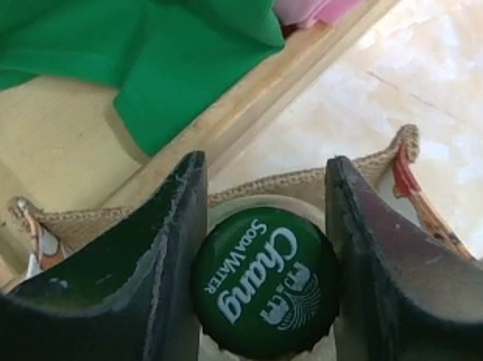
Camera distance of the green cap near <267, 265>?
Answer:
10.7 cm.
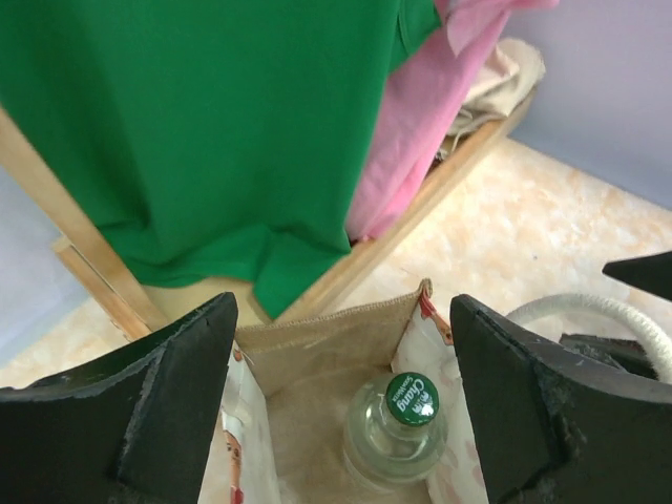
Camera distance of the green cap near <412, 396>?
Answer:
20.2 cm.
